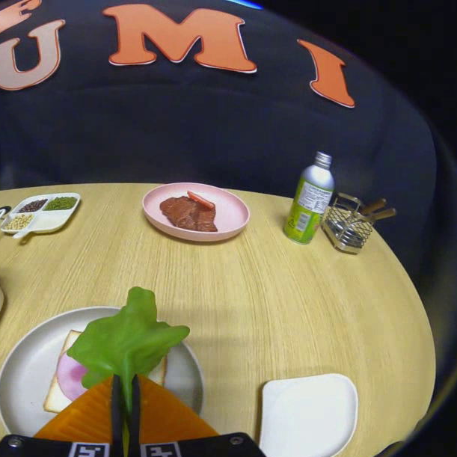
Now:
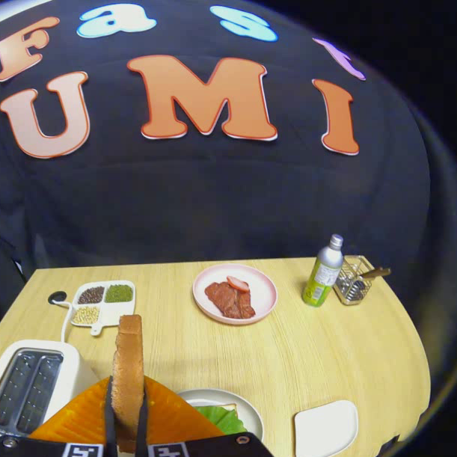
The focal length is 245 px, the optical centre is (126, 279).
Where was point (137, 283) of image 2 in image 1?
[85, 196]
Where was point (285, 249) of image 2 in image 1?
[265, 186]
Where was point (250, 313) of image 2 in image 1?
[211, 229]
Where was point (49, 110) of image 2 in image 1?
[27, 51]
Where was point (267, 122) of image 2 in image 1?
[244, 58]
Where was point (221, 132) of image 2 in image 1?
[193, 61]
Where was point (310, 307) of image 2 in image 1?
[293, 242]
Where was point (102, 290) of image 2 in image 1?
[45, 201]
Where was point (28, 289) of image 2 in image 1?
out of view
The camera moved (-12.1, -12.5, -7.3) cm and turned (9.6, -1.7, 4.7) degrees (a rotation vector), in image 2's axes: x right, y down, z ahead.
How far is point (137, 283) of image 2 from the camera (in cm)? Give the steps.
Match in image 1: (85, 196)
Lens distortion: too large to triangulate
Depth ~ 65.6 cm
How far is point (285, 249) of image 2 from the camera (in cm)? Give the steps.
Match in image 1: (265, 186)
Lens distortion: too large to triangulate
Depth ~ 67.9 cm
